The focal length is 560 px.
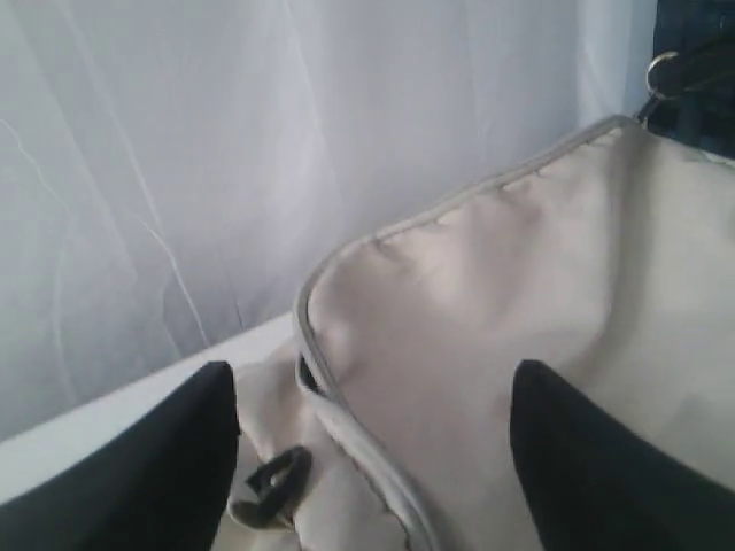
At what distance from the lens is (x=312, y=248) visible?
2.433 feet

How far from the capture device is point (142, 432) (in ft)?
0.287

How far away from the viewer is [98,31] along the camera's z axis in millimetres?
523

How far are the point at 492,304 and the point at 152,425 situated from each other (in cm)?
29.2

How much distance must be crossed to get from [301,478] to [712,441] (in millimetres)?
193

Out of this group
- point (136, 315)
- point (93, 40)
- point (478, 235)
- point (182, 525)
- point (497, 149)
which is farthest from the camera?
point (497, 149)

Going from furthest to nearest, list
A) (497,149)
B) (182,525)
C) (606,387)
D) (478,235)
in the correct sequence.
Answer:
1. (497,149)
2. (478,235)
3. (606,387)
4. (182,525)

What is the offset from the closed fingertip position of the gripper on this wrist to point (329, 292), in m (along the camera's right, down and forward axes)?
(-0.024, -0.007, 0.216)

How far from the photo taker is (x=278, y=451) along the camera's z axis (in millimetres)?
236

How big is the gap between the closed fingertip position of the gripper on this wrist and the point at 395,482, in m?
0.113

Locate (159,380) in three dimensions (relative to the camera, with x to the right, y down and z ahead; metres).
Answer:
(-0.228, 0.144, 0.627)

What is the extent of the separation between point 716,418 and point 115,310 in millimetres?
576

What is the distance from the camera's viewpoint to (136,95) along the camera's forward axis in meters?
0.559

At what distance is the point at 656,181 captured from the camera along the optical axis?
38.6 centimetres

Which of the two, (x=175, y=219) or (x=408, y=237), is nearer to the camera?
(x=408, y=237)

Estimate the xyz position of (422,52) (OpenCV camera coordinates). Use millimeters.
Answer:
(71, -249, 714)

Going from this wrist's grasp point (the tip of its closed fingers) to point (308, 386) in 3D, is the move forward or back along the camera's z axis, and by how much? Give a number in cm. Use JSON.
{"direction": "forward", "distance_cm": 14.6}

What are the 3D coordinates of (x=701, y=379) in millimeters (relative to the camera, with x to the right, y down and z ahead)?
(166, 64, 284)

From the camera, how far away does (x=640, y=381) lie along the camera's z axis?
0.294 metres

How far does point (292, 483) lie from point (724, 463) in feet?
0.649

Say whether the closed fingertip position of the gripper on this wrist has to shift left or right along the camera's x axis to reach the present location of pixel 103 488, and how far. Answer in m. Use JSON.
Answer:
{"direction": "left", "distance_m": 0.035}

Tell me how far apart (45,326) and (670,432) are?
0.585 meters

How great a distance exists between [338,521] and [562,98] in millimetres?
818

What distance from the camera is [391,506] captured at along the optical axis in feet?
0.685

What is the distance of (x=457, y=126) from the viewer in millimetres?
793

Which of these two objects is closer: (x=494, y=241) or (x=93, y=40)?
(x=494, y=241)

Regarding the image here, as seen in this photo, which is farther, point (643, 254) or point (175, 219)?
point (175, 219)
